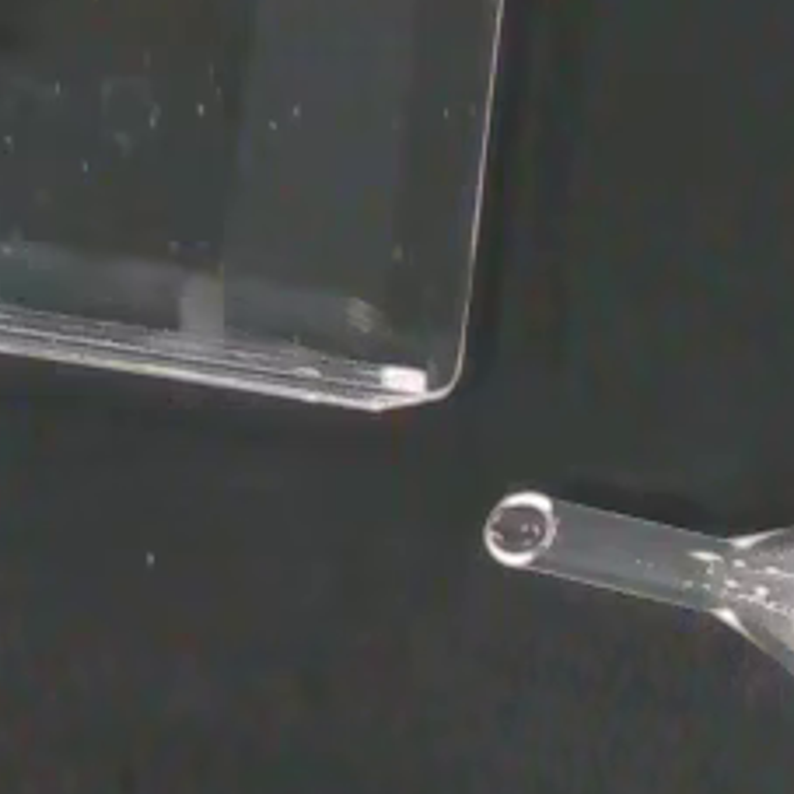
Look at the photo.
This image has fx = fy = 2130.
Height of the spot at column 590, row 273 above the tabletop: 0.0 cm
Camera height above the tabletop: 32.7 cm
